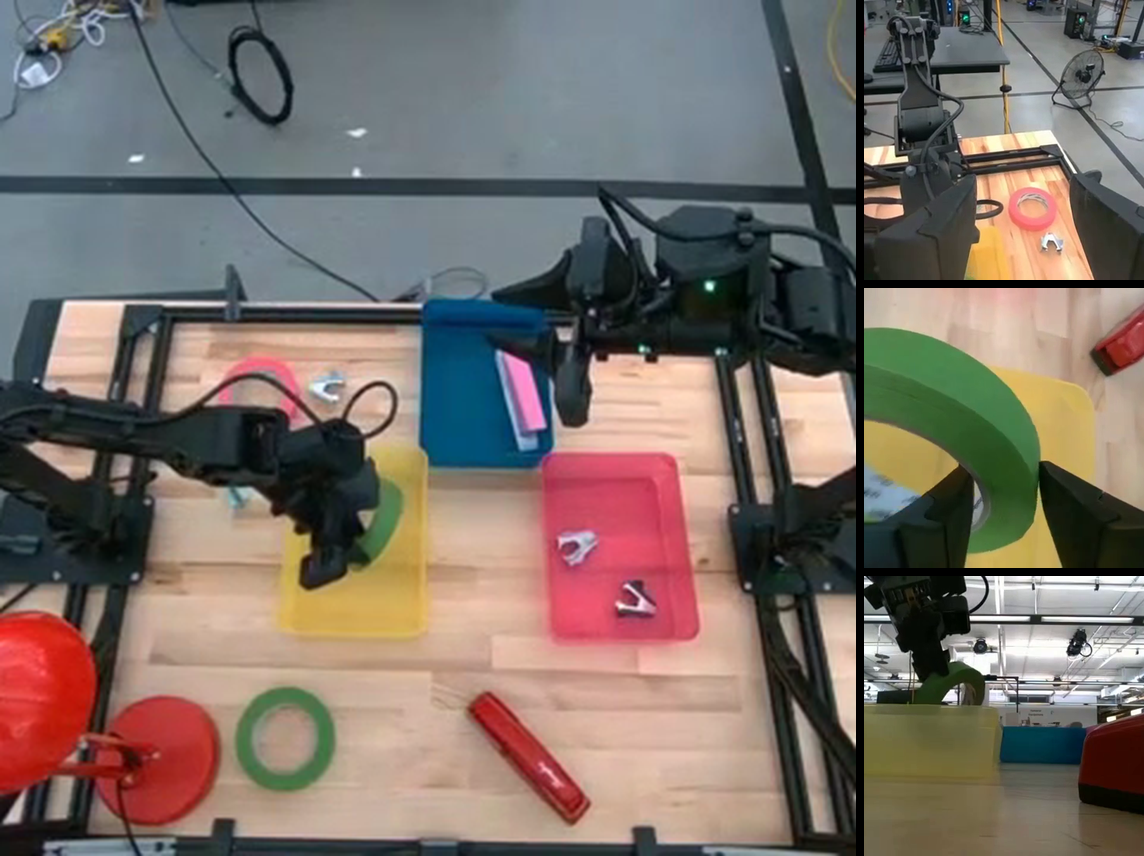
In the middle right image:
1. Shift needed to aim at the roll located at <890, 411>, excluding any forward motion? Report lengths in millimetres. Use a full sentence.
Along its own axes, the gripper should go toward the roll located at <890, 411> by 40 mm left and 34 mm up.
